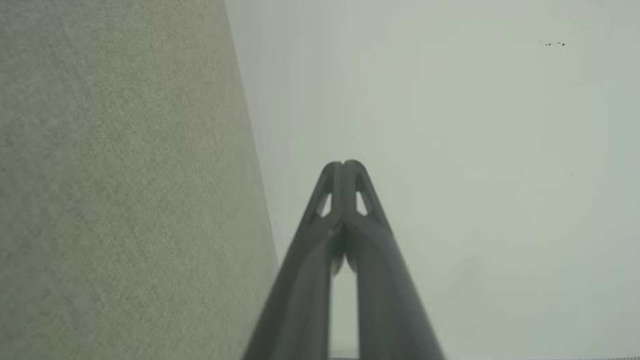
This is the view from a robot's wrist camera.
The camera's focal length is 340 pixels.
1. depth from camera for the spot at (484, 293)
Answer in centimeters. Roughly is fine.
74 cm
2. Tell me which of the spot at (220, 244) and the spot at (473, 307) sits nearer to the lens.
the spot at (220, 244)
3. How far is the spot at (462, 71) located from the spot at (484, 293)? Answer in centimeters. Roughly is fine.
52 cm
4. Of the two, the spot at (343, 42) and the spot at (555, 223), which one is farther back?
the spot at (555, 223)
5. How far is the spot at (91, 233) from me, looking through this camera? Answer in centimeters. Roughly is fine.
18 cm
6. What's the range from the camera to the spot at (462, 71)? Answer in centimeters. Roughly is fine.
48 cm
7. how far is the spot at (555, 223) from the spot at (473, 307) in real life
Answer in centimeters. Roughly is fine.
29 cm
